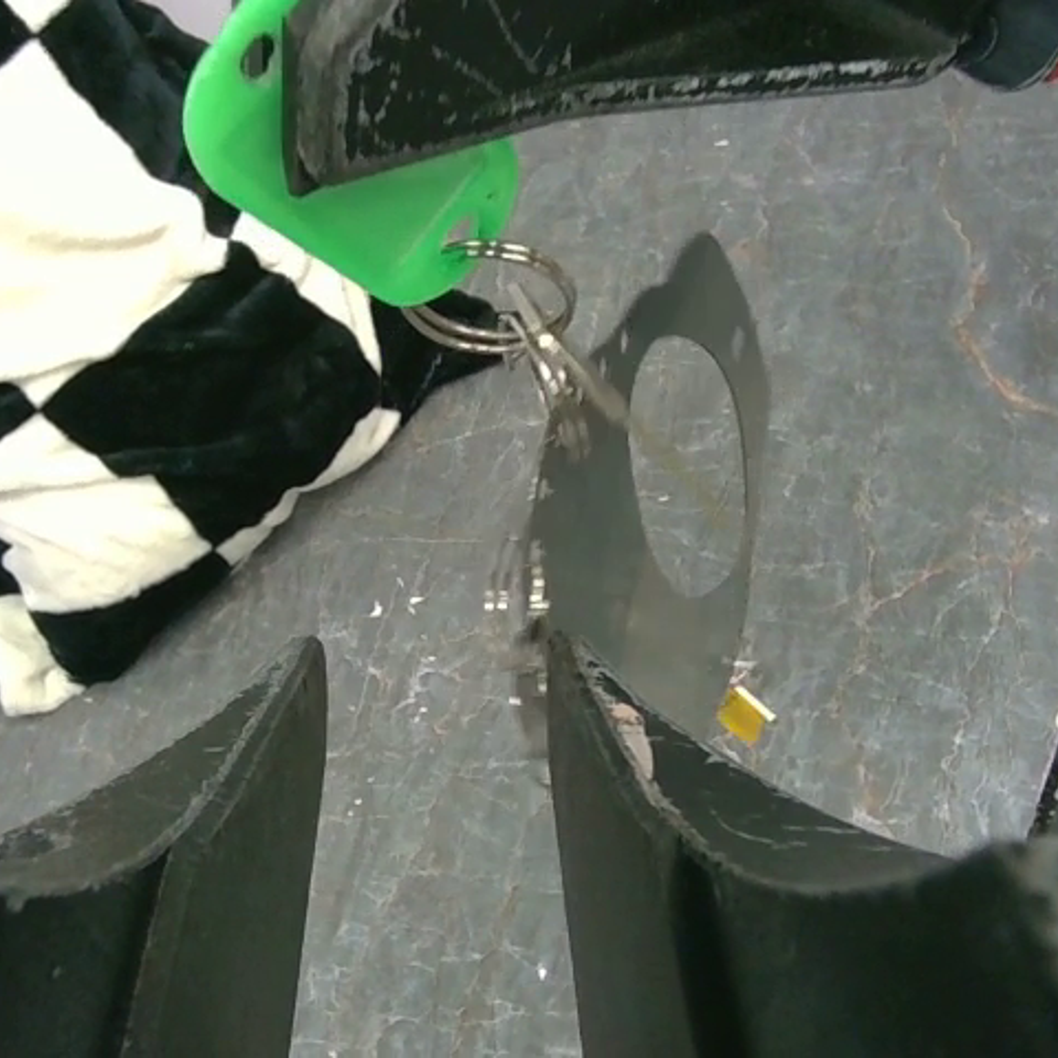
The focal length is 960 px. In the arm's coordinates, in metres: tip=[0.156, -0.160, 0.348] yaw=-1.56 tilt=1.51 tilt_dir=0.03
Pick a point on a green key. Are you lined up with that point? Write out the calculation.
Green key: at (391, 230)
Spot straight below the gripper: (690, 1008)
Offset right in the picture ≈ 0.019 m (measured parallel to the ground, though from here the point appears left of the landing spot)
Offset up in the picture ≈ 0.011 m
Picture right, in the arm's axes = (cos(yaw), sin(yaw)) = (cos(-1.56), sin(-1.56)) = (0.011, -1.000)
Picture up, in the arm's axes = (-sin(yaw), cos(yaw)) = (1.000, 0.011)
Move = offset right × picture right + offset up × picture up = 0.019 × (0.011, -1.000) + 0.011 × (1.000, 0.011) = (0.011, -0.019) m
New position = tip + move = (0.156, -0.160) + (0.011, -0.019) = (0.167, -0.179) m
Distance to move = √(0.011² + (-0.019)²) = 0.022 m
Lined up (within 0.02 m)? 0.022 ≥ 0.02, so no
